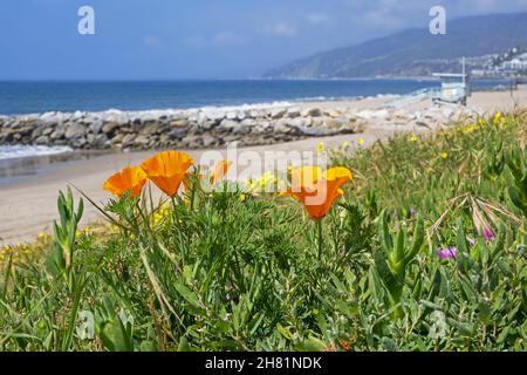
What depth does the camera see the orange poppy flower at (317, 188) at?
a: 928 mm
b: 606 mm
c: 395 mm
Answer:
a
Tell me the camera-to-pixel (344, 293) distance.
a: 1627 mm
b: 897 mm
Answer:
b
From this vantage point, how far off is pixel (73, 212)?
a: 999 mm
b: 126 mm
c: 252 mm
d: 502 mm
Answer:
a
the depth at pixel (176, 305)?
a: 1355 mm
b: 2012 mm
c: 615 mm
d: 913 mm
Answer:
d
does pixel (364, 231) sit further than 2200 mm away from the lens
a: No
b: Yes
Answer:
a
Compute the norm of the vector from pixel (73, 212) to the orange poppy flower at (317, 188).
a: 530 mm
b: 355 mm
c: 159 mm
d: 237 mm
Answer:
d
